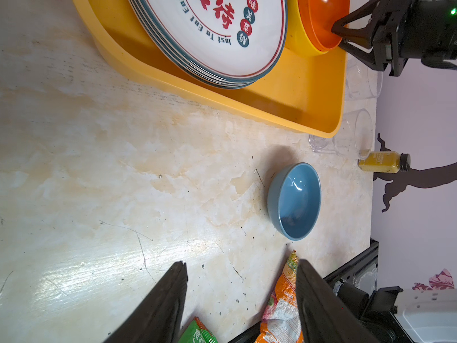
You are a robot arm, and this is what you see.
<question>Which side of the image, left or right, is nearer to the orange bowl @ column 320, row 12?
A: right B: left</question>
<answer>A</answer>
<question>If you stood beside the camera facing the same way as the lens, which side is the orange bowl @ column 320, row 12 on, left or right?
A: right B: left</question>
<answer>A</answer>
